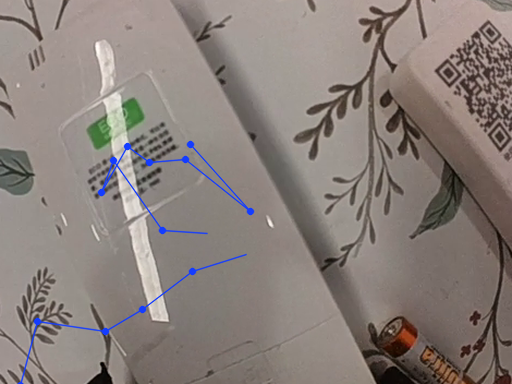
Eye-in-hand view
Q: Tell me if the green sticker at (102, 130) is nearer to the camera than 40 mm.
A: No.
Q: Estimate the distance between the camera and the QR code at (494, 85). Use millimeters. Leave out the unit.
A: 76
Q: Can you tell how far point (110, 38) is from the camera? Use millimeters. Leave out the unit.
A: 87
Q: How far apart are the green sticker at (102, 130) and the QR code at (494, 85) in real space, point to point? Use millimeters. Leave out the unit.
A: 97
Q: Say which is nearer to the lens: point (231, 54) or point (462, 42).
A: point (462, 42)
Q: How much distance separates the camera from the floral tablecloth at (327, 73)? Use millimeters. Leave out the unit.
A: 100
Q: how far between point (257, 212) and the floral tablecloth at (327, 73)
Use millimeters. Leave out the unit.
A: 46
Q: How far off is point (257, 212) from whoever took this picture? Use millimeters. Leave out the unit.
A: 82
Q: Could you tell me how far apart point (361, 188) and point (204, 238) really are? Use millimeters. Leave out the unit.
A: 44
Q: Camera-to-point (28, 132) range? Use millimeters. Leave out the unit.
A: 87
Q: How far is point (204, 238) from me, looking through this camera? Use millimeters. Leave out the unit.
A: 82
